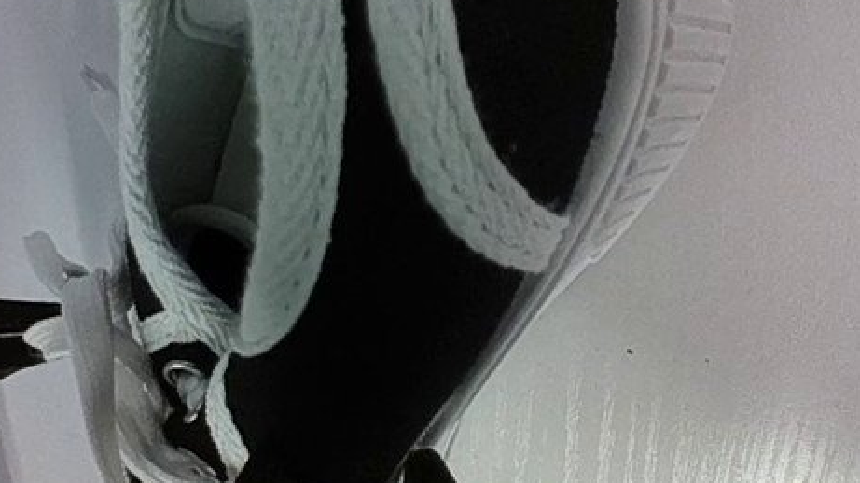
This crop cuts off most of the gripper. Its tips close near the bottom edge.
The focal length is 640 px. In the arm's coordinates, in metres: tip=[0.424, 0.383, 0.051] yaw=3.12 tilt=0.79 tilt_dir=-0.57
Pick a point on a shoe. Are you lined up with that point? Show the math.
Shoe: pixel (426, 2)
Going straight down, the gripper lands at: (501, 370)
Error right in the image ≈ 0.027 m (measured parallel to the ground, though from here the point appears left of the landing spot)
Error up in the image ≈ 0.069 m
Image right, in the arm's axes = (cos(yaw), sin(yaw)) = (cos(3.12), sin(3.12)) = (-1.000, 0.022)
Image up, in the arm's axes = (-sin(yaw), cos(yaw)) = (-0.022, -1.000)
Move = error right · image right + error up · image up = 0.027 · (-1.000, 0.022) + 0.069 · (-0.022, -1.000) = (-0.029, -0.068) m
Target = tip + move = (0.424, 0.383) + (-0.029, -0.068) = (0.395, 0.315) m
Length of the move = √((-0.029)² + (-0.068)²) = 0.074 m
Lined up (within 0.02 m)? 0.074 ≥ 0.02, so no
